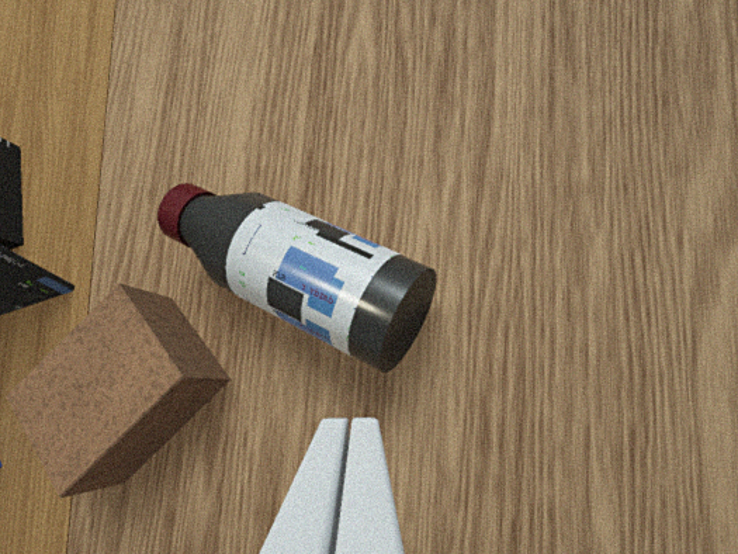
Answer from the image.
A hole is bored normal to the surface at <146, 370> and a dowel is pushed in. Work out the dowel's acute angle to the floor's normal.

0 degrees.

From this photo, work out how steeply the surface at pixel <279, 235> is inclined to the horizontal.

18 degrees.

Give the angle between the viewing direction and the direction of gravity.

23 degrees.

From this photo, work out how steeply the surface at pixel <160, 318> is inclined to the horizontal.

90 degrees.

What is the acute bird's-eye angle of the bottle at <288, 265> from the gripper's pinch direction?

28 degrees.

